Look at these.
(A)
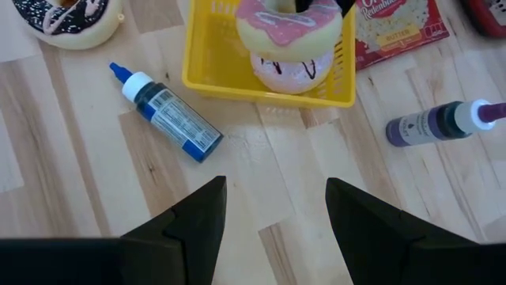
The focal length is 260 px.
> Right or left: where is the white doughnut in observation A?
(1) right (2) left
2
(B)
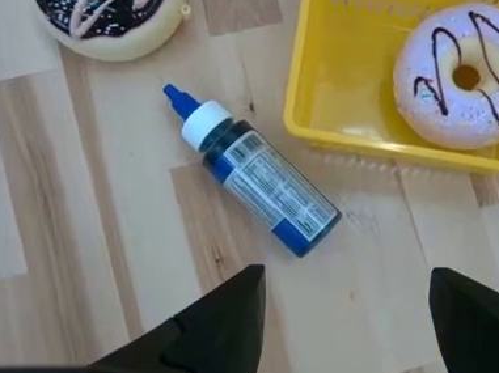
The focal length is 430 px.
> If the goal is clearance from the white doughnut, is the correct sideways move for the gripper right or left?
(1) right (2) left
2
